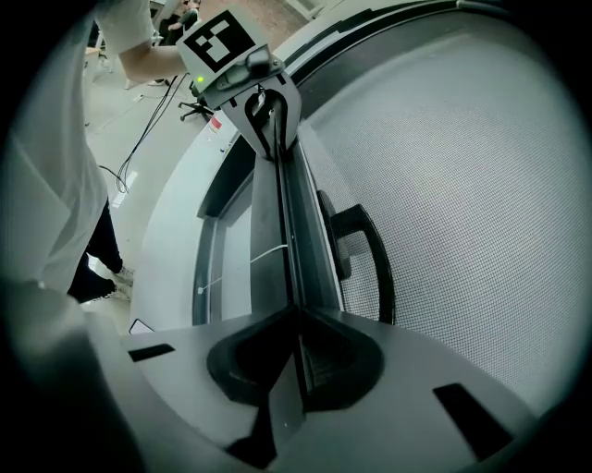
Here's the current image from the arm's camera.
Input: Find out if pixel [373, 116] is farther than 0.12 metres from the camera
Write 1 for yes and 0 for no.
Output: 1
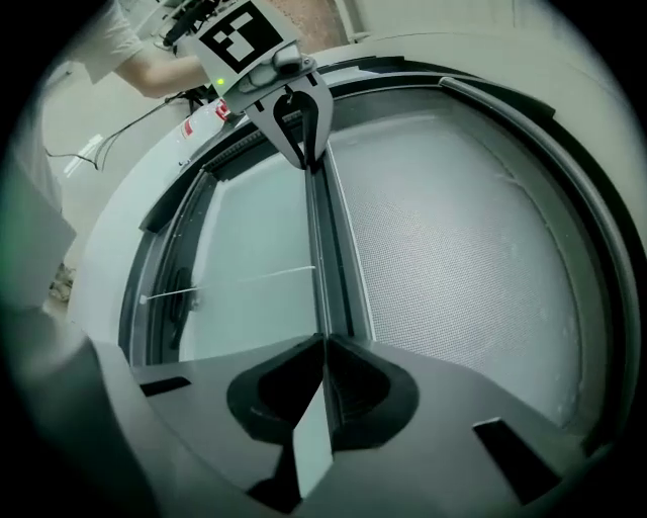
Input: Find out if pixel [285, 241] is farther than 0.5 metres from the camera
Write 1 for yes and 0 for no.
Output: 0
